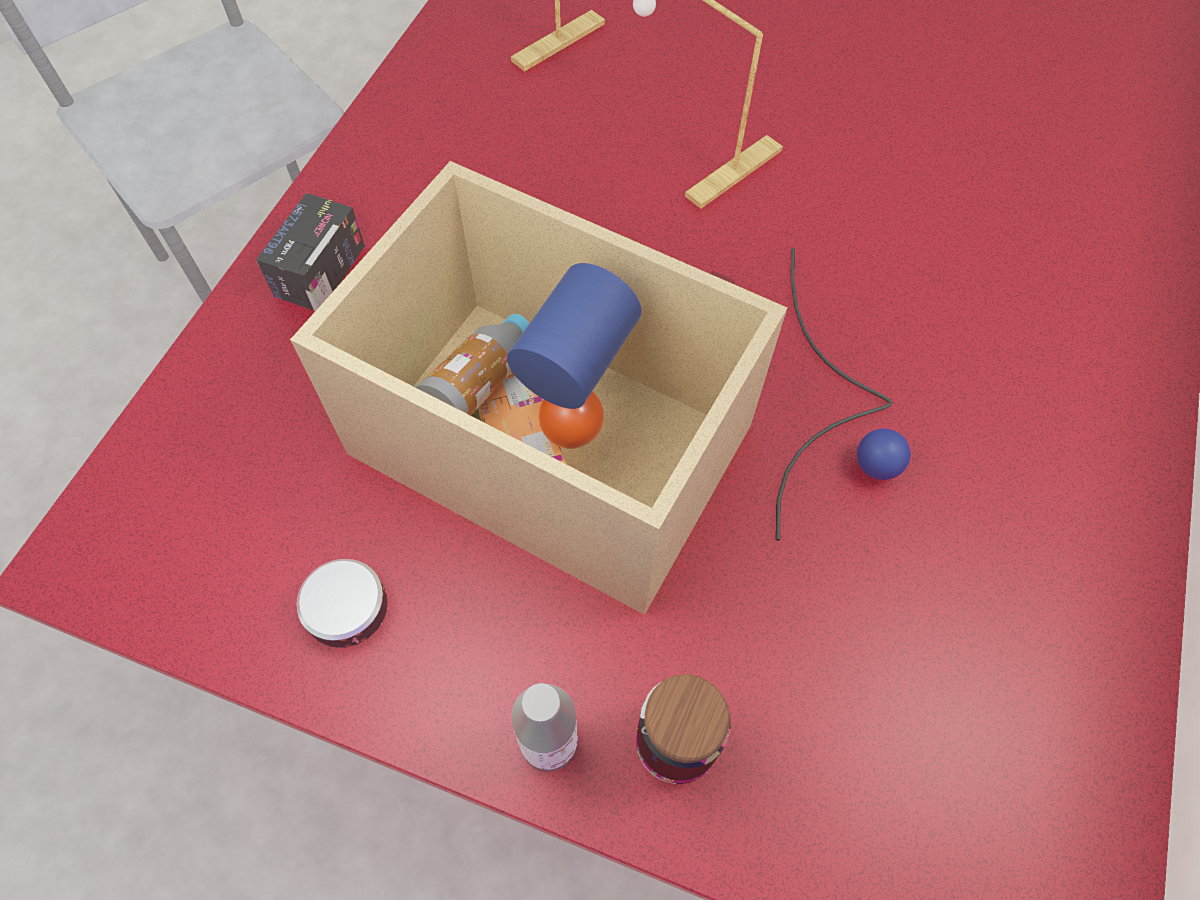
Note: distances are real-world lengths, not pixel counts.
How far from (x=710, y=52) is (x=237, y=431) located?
0.876m

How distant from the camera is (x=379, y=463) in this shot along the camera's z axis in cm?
98.2

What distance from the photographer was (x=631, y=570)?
0.846 m

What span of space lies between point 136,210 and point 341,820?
116.2 centimetres

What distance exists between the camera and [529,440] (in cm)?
93.3

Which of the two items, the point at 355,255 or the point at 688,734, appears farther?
the point at 355,255

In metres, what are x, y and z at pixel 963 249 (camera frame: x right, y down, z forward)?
(0.472, -0.260, 1.169)

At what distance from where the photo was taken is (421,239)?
36.39 inches

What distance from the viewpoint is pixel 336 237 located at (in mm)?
1088

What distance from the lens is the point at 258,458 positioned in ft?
3.321

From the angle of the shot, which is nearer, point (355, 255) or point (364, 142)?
point (355, 255)

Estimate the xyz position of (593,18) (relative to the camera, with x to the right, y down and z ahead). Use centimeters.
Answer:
(-1.0, -65.4, 136.5)

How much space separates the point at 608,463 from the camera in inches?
39.78

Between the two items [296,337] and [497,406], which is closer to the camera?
[296,337]

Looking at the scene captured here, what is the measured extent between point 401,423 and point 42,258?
5.984 feet

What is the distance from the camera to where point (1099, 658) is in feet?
2.993

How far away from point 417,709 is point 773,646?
1.182 feet

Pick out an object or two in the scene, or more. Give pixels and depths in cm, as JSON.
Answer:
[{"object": "can", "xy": [342, 603], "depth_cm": 89.6}]
